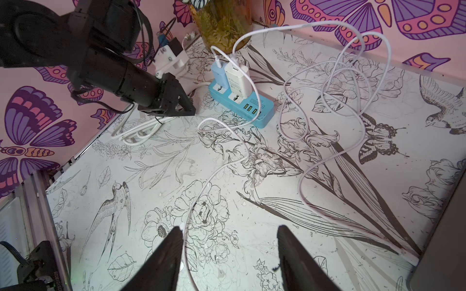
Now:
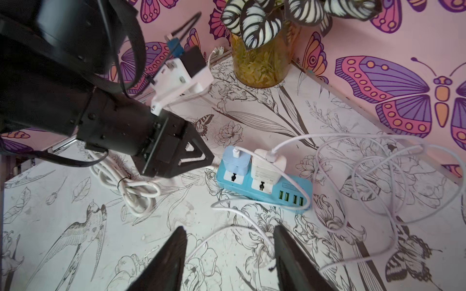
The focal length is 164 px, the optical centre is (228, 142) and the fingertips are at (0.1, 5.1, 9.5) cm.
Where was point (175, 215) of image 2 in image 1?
[181, 171]
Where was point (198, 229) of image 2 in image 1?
[201, 175]
